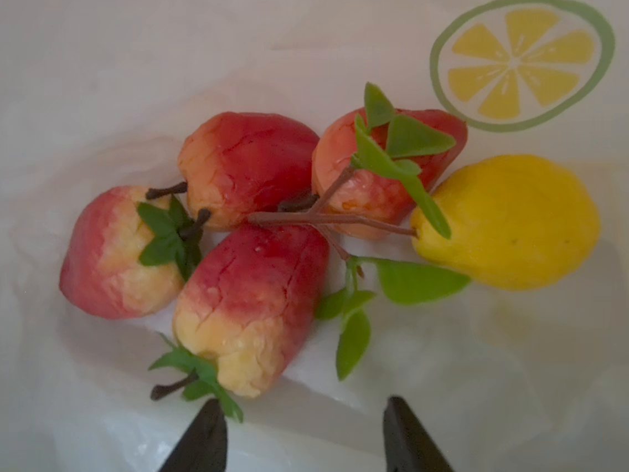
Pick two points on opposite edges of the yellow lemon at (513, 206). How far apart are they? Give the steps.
Actual size ≈ 5.2 cm
Opposite edges: (481, 282), (535, 156)
Apparent size = √((535 - 481)² + (282 - 156)²) = 137 px
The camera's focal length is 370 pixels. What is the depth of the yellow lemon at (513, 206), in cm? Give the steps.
Distance = focal length · actual size / apparent size = 370 · 5.2 / 137 = 14.0 cm
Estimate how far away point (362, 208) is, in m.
0.150
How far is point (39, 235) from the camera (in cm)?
20.7
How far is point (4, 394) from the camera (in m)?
0.175
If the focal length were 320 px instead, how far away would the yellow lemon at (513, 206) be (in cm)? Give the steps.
Distance = focal length · actual size / apparent size = 320 · 5.2 / 137 = 12.1 cm
